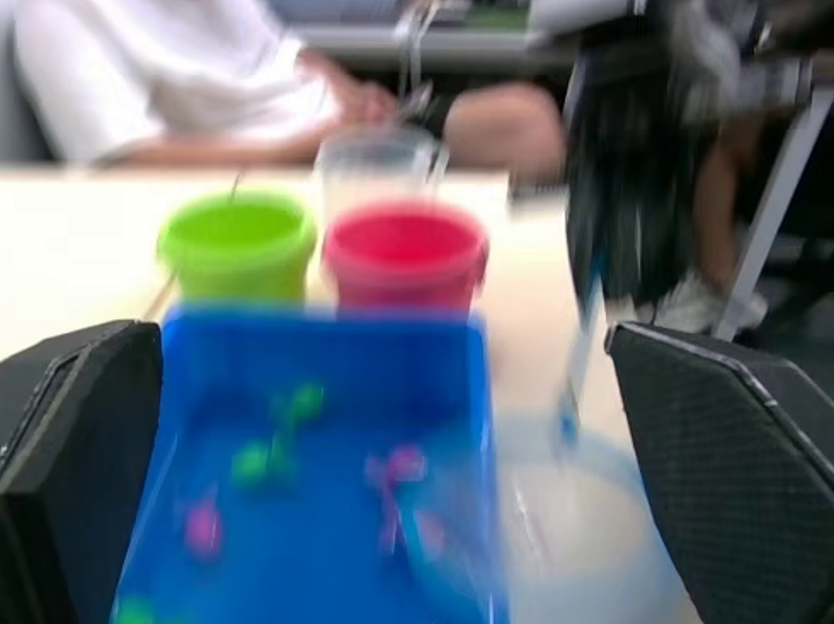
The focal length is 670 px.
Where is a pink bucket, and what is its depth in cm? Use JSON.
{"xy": [405, 254], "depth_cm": 49.4}
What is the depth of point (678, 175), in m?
0.25
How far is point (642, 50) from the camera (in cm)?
23.5
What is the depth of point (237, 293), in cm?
43.6
